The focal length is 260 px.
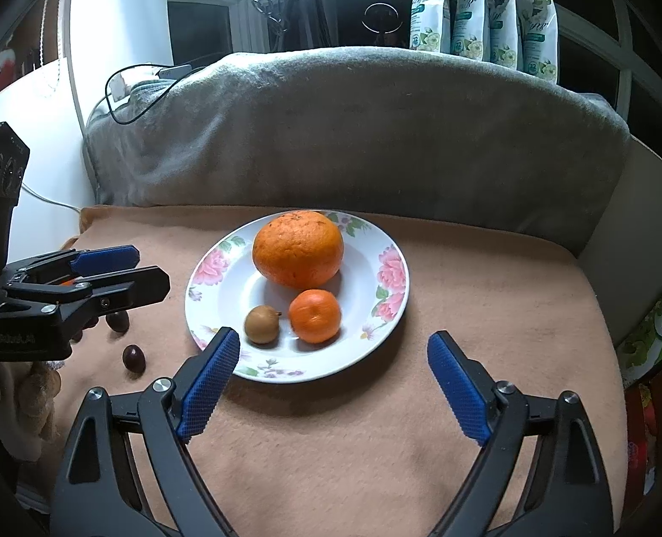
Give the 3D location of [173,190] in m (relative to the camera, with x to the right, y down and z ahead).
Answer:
(-0.209, -0.102, 0.292)

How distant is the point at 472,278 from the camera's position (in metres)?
0.212

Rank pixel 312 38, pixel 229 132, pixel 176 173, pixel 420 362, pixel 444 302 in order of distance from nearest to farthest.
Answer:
pixel 420 362
pixel 444 302
pixel 229 132
pixel 176 173
pixel 312 38

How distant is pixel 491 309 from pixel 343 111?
0.703 feet

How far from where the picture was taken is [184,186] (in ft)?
0.928

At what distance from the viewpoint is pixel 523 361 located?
152 mm

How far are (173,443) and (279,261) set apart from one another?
5.75 inches

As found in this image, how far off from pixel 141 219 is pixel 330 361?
1.260 ft

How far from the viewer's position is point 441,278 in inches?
8.52

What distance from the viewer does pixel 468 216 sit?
0.244 m

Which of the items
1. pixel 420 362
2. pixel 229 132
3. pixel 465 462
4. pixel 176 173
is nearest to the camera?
pixel 465 462

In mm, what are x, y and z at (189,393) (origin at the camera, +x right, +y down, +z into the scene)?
(-44, 40, 67)

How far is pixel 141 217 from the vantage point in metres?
0.341

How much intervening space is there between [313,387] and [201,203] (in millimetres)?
269

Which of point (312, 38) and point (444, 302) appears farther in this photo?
point (312, 38)

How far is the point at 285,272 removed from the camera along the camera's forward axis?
0.186m

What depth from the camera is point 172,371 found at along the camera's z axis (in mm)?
171

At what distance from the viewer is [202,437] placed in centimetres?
13.3

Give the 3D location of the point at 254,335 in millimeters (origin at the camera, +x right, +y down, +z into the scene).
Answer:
(-53, 47, 174)

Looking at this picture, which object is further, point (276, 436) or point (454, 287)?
point (454, 287)

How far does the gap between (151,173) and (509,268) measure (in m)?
0.447

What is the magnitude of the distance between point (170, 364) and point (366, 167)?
0.249 meters

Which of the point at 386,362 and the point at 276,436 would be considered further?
the point at 386,362
